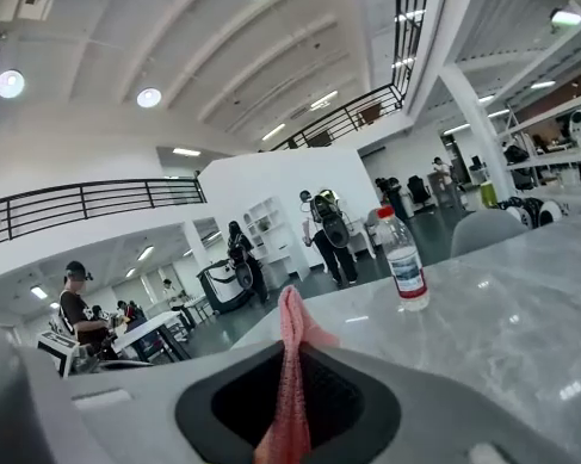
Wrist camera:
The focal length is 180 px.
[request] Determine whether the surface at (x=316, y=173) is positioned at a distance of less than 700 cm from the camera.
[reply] Yes
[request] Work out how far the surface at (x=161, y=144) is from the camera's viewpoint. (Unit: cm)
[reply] About 440 cm from the camera.
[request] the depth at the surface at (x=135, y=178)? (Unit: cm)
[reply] 357 cm from the camera.
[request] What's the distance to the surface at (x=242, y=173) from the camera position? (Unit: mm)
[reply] Close to 4135 mm.
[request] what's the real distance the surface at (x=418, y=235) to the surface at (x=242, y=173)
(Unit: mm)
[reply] Around 3967 mm, point to point.
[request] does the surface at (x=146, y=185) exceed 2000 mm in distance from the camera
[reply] Yes
